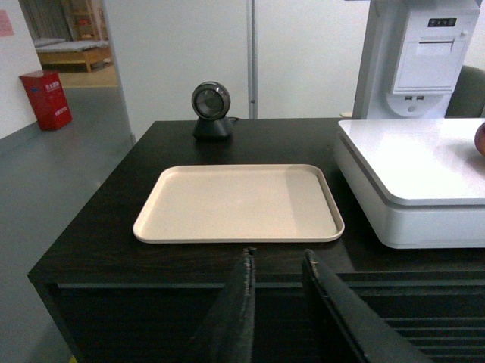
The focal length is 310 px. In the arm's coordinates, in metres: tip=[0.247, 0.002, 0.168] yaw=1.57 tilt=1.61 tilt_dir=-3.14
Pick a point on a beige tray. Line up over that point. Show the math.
Beige tray: pixel (239, 203)
Where the gripper would land: below the image
Offset right in the image ≈ -0.027 m
Offset up in the image ≈ 0.358 m
Image right, in the arm's axes = (cos(yaw), sin(yaw)) = (cos(1.57), sin(1.57)) = (0.001, 1.000)
Image up, in the arm's axes = (-sin(yaw), cos(yaw)) = (-1.000, 0.001)
Move = offset right × image right + offset up × image up = -0.027 × (0.001, 1.000) + 0.358 × (-1.000, 0.001) = (-0.358, -0.027) m
New position = tip + move = (0.247, 0.002) + (-0.358, -0.027) = (-0.111, -0.025) m
Distance to move = √((-0.358)² + (-0.027)²) = 0.359 m
Lined up already (within 0.02 m)? 0.359 ≥ 0.02, so no
